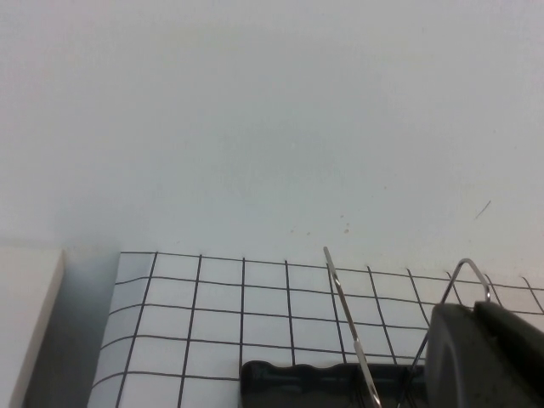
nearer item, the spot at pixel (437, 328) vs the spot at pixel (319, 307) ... The spot at pixel (437, 328).
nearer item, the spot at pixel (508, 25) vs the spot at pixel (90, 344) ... The spot at pixel (508, 25).
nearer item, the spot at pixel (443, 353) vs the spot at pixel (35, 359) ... The spot at pixel (443, 353).
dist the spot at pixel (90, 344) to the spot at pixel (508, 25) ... 0.624 metres.
